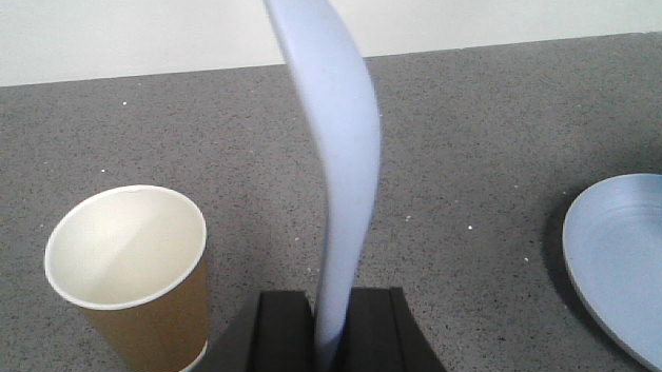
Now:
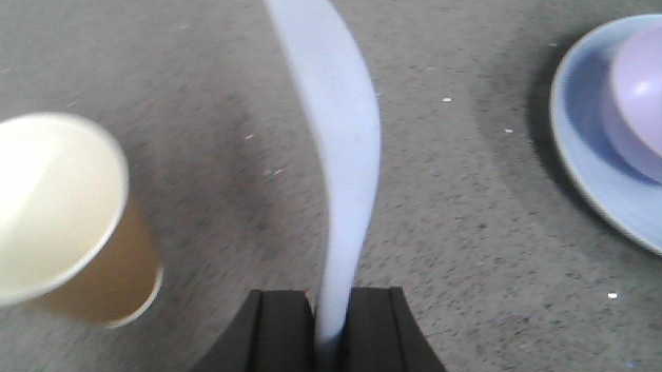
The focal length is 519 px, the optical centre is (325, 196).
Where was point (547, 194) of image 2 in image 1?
[562, 317]
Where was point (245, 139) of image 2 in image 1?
[292, 240]
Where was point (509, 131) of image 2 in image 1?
[526, 259]
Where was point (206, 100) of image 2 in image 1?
[262, 208]
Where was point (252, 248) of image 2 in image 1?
hidden
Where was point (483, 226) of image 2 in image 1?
[502, 338]
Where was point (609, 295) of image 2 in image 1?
out of view
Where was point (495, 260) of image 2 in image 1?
[514, 371]
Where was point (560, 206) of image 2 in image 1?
[574, 329]
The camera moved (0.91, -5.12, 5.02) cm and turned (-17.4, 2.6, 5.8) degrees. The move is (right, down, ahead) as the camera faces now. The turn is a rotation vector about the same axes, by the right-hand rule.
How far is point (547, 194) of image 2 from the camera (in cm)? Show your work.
In image 1: (562, 317)
Lens distortion: small
With the camera's turn undone = (562, 317) rotated by (17.4, -2.6, -5.8) degrees = (533, 134)
Shift in y = 134 - 194 = -60 px
Pixels from centre = 134 - 196 = -62 px
Depth = (focal length × move down - pixels from centre × move ahead) / shift = (519 × (-5.12) - (-62) × 5.02) / (-60) = (-2657.28 - (-311.24)) / (-60) = -2346.04 / (-60) = 39.1 cm
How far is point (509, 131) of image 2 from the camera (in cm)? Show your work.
In image 1: (526, 259)
Lens distortion: small
With the camera's turn undone = (526, 259) rotated by (17.4, -2.6, -5.8) degrees = (499, 81)
Shift in y = 81 - 131 = -50 px
Pixels from centre = 81 - 196 = -115 px
Depth = (focal length × move down - pixels from centre × move ahead) / shift = (519 × (-5.12) - (-115) × 5.02) / (-50) = (-2657.28 - (-577.3)) / (-50) = -2079.98 / (-50) = 41.6 cm
